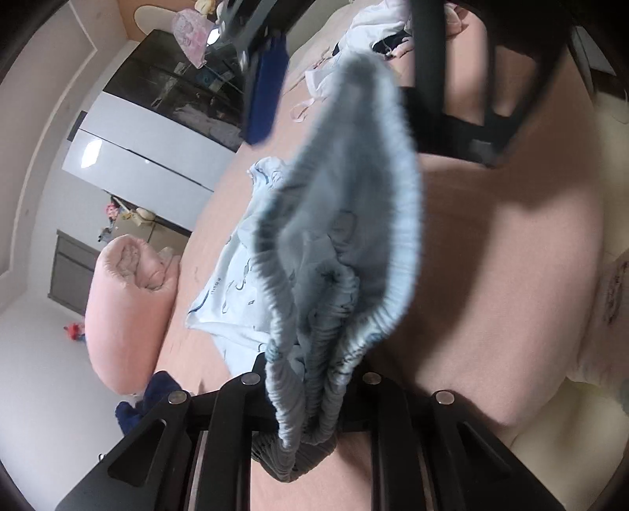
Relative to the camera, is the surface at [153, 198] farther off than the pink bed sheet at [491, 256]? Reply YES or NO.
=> YES
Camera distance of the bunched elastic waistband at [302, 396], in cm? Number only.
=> 7.0
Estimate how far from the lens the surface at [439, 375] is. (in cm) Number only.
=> 7.8
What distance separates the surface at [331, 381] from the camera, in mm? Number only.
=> 74
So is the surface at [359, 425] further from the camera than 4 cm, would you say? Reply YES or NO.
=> YES
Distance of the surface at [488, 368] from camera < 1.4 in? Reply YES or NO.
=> NO
